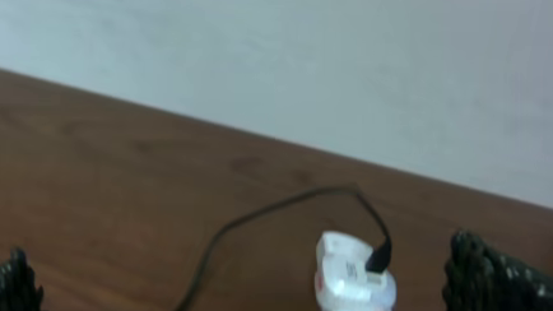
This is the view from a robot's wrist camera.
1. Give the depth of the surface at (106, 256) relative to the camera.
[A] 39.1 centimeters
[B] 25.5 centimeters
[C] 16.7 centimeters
[A]
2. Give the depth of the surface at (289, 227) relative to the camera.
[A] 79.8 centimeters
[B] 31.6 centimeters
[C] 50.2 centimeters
[C]
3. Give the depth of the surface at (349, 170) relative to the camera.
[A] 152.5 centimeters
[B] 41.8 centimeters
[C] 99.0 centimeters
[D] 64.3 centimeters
[D]
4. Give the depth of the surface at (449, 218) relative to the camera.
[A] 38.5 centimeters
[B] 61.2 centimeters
[B]
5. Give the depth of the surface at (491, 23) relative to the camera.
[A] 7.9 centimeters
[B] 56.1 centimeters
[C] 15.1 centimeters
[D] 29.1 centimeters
[B]
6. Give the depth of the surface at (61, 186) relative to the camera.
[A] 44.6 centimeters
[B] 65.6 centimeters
[A]
